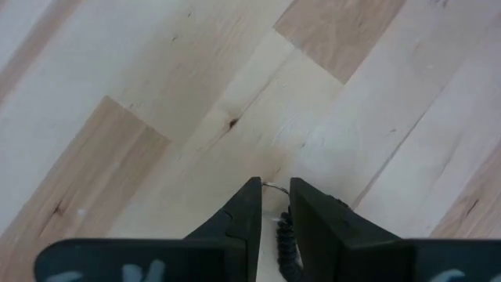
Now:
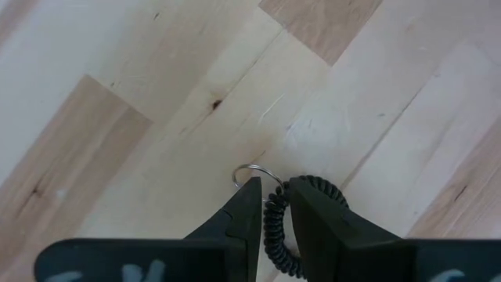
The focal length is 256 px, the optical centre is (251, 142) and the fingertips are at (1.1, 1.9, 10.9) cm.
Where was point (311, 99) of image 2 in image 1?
[325, 117]
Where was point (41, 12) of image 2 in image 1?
[64, 39]
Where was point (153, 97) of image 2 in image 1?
[170, 117]
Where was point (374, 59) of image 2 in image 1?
[384, 78]
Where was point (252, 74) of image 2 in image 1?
[267, 94]
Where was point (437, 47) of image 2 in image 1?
[445, 65]
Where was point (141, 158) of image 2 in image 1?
[159, 177]
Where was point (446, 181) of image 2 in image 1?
[458, 194]
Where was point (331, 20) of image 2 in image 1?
[343, 41]
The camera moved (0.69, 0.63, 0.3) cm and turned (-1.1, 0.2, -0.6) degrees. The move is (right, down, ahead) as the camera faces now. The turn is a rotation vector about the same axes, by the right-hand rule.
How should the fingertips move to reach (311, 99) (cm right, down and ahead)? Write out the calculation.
Match in image 1: (325, 117)
Lens distortion: small
Without the rotation = (325, 117) rotated by (1.1, -0.2, 0.6) degrees = (324, 113)
Disparity in y = 113 - 99 = 14 px
Pixels from centre = 113 - 142 = -29 px
Depth = (focal length × move down - pixels from centre × move ahead) / disparity = (256 × 0.63 - (-29) × 0.3) / 14 = (161.28 - (-8.7)) / 14 = 169.98 / 14 = 12.1 cm
Right of the camera = (x - centre x) × depth / focal length = (311 - 251) × 12.1 / 256 = 2.8 cm
Down from the camera = (y - centre y) × depth / focal length = (99 - 142) × 12.1 / 256 = -2.0 cm
From the fingertips = (right, down, depth) - fingertips = (2.8, -2.0, 12.1) - (1.1, 1.9, 10.9) = (1.7, -3.9, 1.2) cm
Between the fingers? no
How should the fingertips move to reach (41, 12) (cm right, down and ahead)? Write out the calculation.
Match in image 1: (64, 39)
Lens distortion: small
Without the rotation = (64, 39) rotated by (1.1, -0.2, 0.6) degrees = (62, 31)
Disparity in x = 62 - 41 = 21 px
Pixels from centre = 62 - 251 = -189 px
Depth = (focal length × move right - pixels from centre × move ahead) / disparity = (256 × 0.69 - (-189) × 0.3) / 21 = (176.64 - (-56.7)) / 21 = 233.34 / 21 = 11.1 cm
Right of the camera = (x - centre x) × depth / focal length = (41 - 251) × 11.1 / 256 = -9.1 cm
Down from the camera = (y - centre y) × depth / focal length = (12 - 142) × 11.1 / 256 = -5.6 cm
From the fingertips = (right, down, depth) - fingertips = (-9.1, -5.6, 11.1) - (1.1, 1.9, 10.9) = (-10.2, -7.5, 0.2) cm
Between the fingers? no
